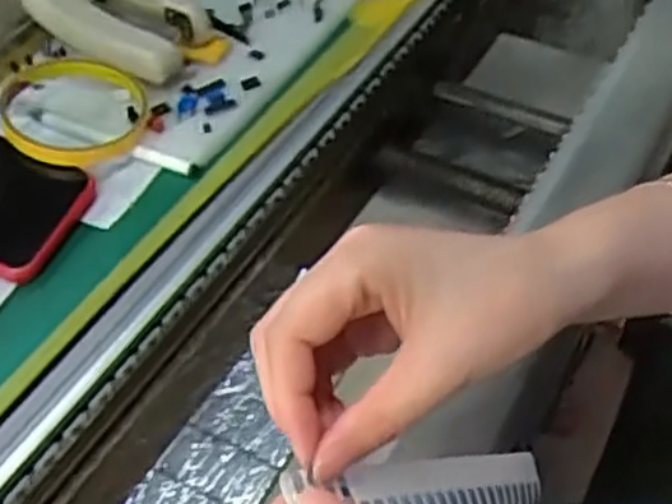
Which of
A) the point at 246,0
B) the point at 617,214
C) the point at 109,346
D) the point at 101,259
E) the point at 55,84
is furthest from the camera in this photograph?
the point at 246,0

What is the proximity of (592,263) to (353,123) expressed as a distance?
0.857 feet

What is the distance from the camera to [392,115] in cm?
59.5

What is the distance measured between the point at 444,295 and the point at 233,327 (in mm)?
288

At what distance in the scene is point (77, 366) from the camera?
1.309 ft

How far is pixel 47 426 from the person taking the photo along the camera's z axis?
1.280 ft

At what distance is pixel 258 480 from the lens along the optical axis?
47.8 centimetres

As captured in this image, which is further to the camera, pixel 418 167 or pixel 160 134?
pixel 418 167

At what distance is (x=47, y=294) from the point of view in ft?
1.418

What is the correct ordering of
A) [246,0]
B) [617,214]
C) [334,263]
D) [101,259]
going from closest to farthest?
[334,263] < [617,214] < [101,259] < [246,0]

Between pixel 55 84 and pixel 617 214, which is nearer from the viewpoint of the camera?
pixel 617 214

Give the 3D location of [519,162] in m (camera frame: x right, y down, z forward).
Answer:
(0.136, -0.066, 0.645)

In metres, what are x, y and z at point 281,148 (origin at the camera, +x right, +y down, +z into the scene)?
(-0.032, -0.059, 0.499)

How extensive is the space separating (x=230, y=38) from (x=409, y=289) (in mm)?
319

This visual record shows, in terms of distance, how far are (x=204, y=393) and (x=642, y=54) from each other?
0.340 meters

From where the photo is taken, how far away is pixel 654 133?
1.595 ft

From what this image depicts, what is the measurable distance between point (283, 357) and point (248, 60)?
303 millimetres

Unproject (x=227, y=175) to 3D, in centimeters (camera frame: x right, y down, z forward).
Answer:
(-6.0, -4.2, 47.7)

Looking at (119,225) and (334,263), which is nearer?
(334,263)

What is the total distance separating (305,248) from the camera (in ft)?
1.860

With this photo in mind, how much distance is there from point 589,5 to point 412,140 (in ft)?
0.934

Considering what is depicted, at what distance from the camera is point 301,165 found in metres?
0.505

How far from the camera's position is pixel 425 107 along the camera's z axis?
654mm
